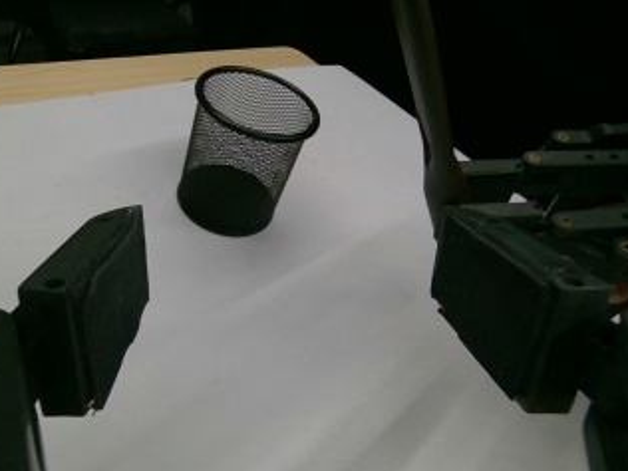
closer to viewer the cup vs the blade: The blade.
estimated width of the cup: 7.6 centimetres.
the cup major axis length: 12.8 centimetres.
